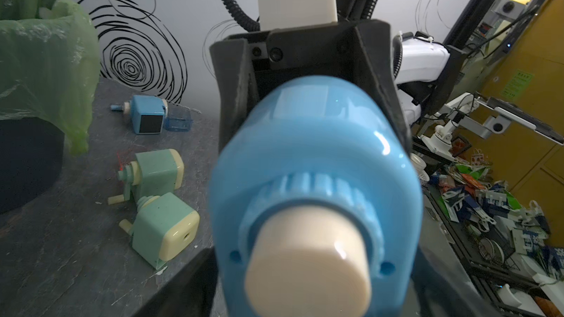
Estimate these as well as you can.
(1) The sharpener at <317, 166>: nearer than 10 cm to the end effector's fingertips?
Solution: yes
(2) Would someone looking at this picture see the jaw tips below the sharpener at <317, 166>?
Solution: yes
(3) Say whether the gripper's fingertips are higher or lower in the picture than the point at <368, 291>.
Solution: higher
